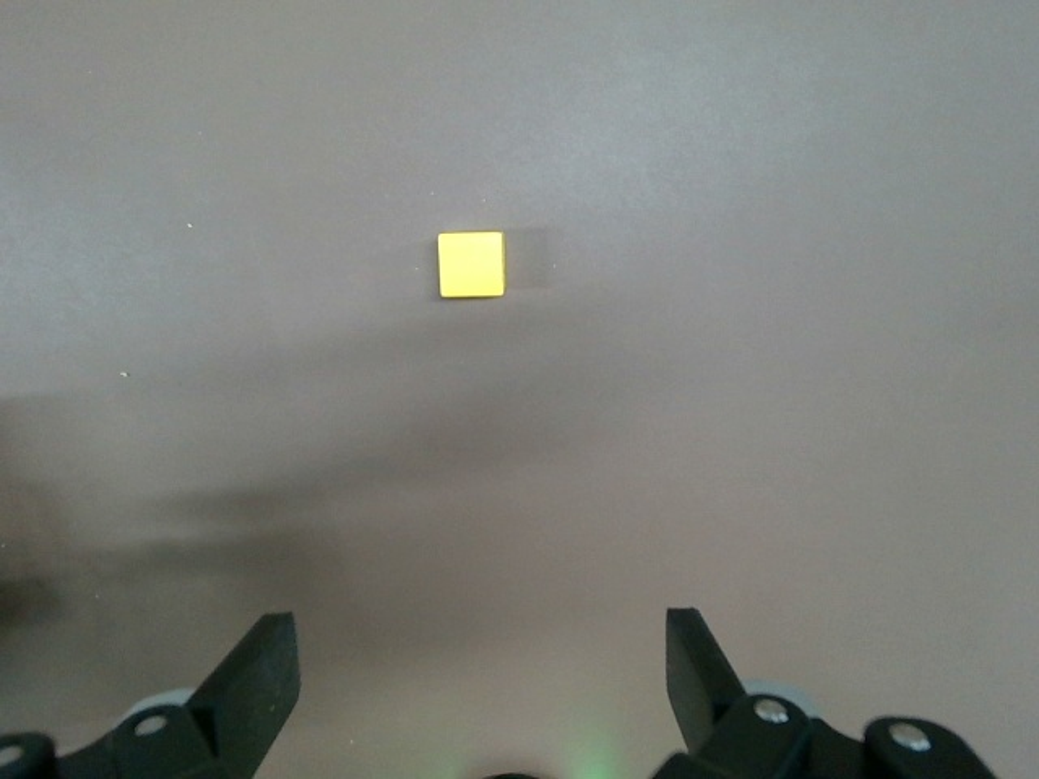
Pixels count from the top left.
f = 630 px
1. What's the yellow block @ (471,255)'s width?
5.2 cm
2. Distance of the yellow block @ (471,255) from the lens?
49.6 cm
